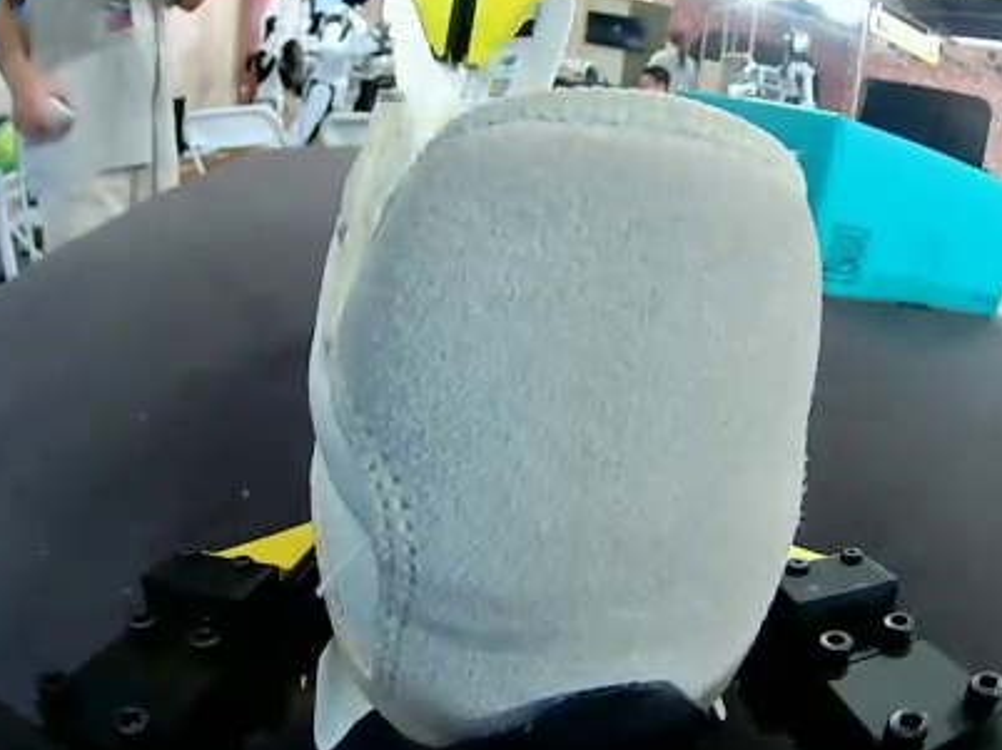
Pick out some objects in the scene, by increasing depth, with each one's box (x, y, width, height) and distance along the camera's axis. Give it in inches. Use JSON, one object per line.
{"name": "white chair", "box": [314, 112, 60, 35], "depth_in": 51.0}
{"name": "white chair", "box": [184, 105, 100, 69], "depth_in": 63.7}
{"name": "black monitor", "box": [586, 10, 60, 42], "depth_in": 218.7}

